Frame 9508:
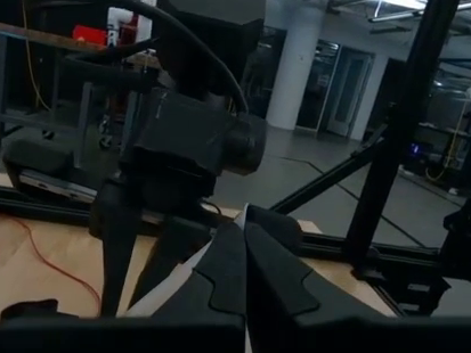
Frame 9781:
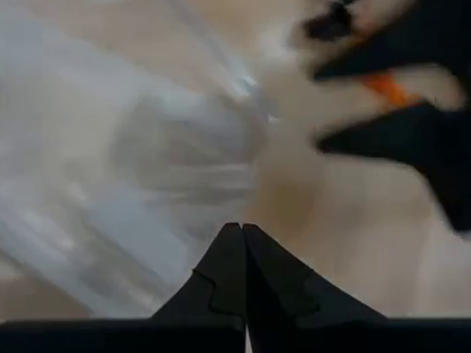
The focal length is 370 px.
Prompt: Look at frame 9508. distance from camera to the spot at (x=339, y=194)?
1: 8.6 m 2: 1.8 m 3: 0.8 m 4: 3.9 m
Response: 4

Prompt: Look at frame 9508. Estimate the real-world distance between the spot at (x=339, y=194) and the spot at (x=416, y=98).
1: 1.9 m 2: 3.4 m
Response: 2

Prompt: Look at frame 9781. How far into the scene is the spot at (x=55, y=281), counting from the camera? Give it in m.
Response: 0.1 m.

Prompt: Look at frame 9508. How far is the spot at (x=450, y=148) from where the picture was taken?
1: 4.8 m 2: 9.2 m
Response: 1

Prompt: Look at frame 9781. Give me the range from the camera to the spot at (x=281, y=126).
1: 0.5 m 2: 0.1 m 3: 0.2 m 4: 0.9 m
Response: 3

